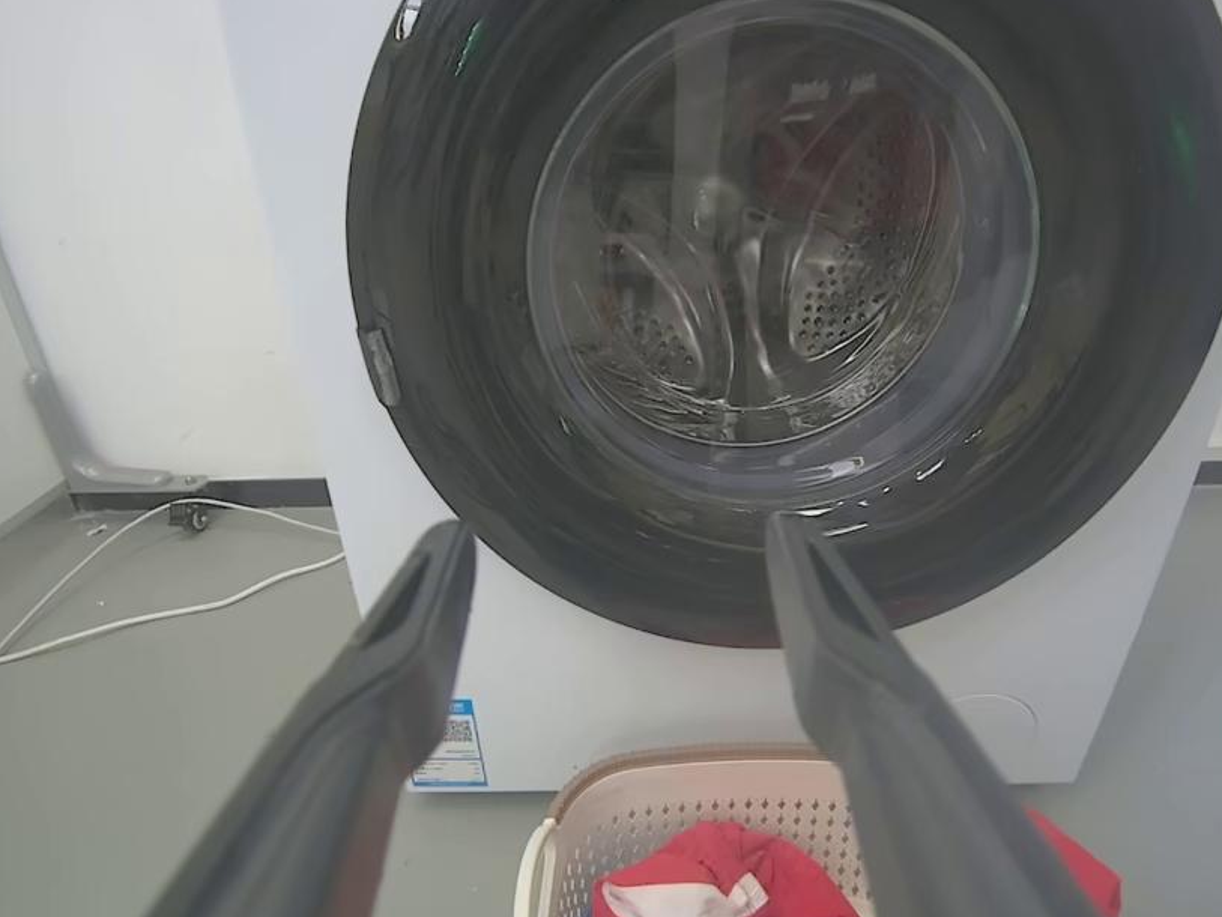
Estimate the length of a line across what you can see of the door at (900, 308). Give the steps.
Physical span ≈ 48.7 cm
Edges: (355, 308), (1218, 308)
Span in pixels = 1218 - 355 = 863 px
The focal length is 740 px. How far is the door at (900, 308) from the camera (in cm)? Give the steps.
Distance from the camera = focal length · physical span / span in pixels = 740 · 48.7 / 863 = 41.8 cm
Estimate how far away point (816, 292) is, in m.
0.484
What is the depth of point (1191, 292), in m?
0.400
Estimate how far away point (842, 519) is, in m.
0.493
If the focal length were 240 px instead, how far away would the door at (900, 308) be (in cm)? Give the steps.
Distance from the camera = focal length · physical span / span in pixels = 240 · 48.7 / 863 = 13.5 cm
